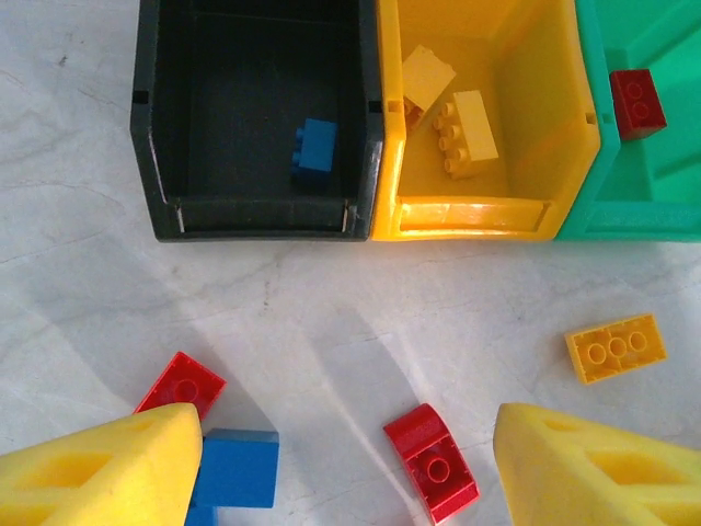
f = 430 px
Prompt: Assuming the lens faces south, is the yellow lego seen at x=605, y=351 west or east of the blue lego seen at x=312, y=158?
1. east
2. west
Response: 2

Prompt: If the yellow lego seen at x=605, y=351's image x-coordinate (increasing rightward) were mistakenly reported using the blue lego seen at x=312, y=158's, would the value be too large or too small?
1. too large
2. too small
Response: 2

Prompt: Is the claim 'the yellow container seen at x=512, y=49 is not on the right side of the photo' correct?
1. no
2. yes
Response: 1

